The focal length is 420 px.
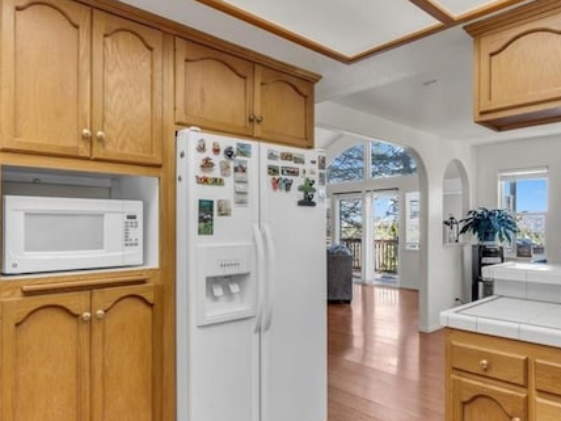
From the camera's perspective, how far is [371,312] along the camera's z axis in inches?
241

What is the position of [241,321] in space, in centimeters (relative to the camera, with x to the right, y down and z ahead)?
(-20, 57, 214)

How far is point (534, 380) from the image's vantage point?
1.54 metres

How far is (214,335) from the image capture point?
2.04 meters

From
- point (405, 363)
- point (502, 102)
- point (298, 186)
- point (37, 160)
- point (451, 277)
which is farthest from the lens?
point (451, 277)

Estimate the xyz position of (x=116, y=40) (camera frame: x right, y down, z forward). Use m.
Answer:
(-0.73, -0.75, 1.92)

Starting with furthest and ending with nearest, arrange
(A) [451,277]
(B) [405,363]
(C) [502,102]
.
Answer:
1. (A) [451,277]
2. (B) [405,363]
3. (C) [502,102]

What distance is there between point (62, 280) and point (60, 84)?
31.4 inches

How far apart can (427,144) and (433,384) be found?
3056mm

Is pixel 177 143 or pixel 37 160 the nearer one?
pixel 37 160

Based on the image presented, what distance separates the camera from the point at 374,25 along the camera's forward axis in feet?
6.81

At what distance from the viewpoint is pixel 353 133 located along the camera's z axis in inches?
171

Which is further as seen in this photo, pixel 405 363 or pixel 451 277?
pixel 451 277

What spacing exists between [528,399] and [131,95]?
2.07 metres

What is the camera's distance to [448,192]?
781 cm

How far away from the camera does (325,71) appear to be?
106 inches

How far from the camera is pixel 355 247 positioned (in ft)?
30.1

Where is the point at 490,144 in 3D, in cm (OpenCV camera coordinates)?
(320, -99, 642)

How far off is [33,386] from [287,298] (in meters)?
1.24

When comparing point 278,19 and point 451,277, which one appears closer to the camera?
point 278,19

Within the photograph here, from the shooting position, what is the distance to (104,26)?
1.88 metres

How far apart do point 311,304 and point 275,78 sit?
1.35 meters

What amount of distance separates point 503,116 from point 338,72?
1068 mm
